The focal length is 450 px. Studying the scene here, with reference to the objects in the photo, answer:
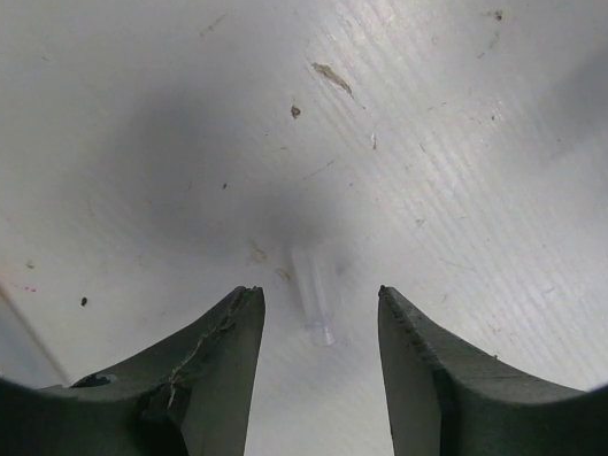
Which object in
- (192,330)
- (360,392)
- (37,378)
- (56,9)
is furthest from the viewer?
(360,392)

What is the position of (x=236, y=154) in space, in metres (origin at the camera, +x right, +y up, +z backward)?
(-0.023, 0.025, -0.155)

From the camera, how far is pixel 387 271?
17.4 cm

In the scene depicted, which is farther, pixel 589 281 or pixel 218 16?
pixel 589 281

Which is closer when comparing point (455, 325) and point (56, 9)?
point (56, 9)

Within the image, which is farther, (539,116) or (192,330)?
(539,116)

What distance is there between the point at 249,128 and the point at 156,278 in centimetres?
6.6

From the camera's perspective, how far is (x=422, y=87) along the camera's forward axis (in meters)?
0.151

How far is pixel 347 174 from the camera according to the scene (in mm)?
160

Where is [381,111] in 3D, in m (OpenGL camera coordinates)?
(0.026, 0.039, -0.153)

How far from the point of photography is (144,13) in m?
0.139

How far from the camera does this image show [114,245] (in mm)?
164

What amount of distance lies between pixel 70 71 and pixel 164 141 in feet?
0.113

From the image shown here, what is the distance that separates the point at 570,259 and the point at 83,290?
191 mm

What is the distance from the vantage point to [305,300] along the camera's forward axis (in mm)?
176

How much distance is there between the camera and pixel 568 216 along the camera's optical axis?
0.561 feet

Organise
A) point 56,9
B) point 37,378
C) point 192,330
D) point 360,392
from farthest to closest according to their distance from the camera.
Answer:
point 360,392
point 37,378
point 56,9
point 192,330

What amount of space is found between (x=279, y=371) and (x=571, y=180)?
0.137 metres

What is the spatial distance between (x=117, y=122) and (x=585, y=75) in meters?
0.159

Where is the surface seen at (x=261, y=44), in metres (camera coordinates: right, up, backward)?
(-0.013, 0.058, -0.144)

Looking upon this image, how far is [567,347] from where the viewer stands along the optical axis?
0.192 metres

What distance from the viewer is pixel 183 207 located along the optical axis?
16.0 cm

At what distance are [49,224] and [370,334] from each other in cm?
12.7
